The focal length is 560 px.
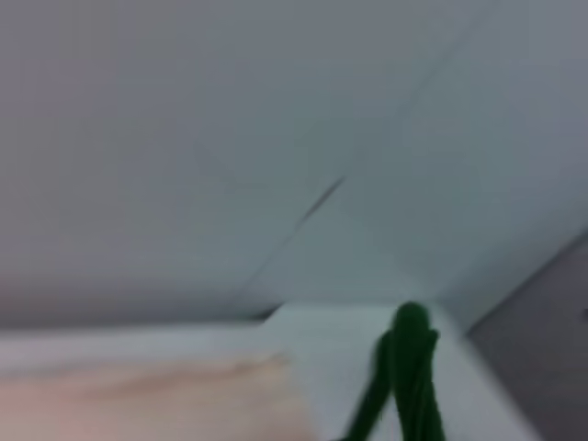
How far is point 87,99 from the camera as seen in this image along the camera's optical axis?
0.327 m

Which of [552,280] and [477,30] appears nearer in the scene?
[477,30]

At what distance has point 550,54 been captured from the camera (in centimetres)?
47.9

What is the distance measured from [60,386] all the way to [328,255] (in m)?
0.276

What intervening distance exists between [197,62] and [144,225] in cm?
14.4

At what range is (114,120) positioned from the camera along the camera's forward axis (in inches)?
13.59

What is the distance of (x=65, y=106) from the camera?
325 mm

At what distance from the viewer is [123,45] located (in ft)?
1.019

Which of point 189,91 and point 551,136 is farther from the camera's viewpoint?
point 551,136

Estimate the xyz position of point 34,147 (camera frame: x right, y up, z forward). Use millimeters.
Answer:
(-151, 45, 337)

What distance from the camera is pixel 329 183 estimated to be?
0.480 metres

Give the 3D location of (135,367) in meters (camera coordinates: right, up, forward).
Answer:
(-0.130, -0.124, 0.482)

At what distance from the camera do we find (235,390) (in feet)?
1.726

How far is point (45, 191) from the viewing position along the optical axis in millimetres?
365

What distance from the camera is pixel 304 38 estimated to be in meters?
0.353

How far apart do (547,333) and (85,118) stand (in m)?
0.890

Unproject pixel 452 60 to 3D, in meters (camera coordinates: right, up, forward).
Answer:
(0.125, 0.124, 0.430)

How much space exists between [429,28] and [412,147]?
0.400 feet

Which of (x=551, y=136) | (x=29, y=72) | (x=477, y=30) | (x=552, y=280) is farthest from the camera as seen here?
(x=552, y=280)

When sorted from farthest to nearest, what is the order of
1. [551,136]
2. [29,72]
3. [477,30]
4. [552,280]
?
1. [552,280]
2. [551,136]
3. [477,30]
4. [29,72]

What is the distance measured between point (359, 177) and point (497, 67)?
0.142 metres

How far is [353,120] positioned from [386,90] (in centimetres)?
3.3

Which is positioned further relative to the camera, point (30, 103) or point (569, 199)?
point (569, 199)
